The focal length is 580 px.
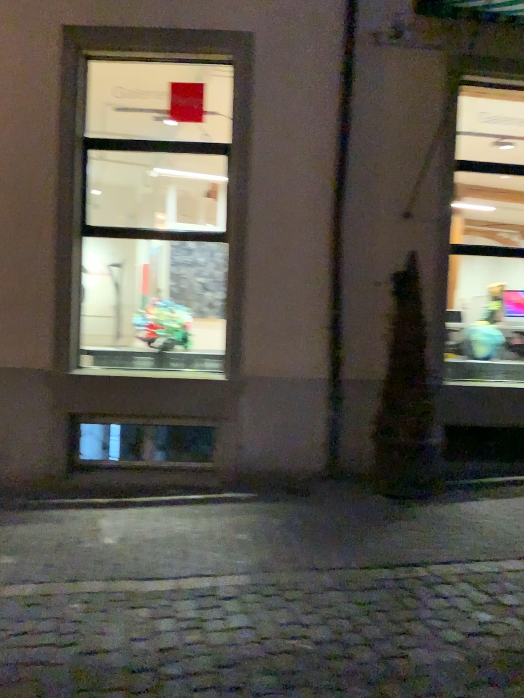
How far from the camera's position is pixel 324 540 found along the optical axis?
419 centimetres

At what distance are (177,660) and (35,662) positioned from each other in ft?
2.14

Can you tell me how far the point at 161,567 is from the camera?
3.76 metres

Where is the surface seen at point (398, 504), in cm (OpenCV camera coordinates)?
(116, 137, 488)

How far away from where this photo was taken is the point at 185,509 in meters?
4.88

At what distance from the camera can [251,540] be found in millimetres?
4223

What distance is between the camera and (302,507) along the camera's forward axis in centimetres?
487

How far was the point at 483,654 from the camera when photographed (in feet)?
8.71

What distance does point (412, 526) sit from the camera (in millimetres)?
4402

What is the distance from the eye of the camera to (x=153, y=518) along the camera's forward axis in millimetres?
4711

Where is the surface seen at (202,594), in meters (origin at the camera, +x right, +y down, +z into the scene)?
(-0.34, 1.47, 3.36)

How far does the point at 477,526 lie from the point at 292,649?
219cm

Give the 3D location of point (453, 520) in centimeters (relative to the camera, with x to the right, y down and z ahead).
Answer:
(148, 139, 447)

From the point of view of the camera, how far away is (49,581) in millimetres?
3584
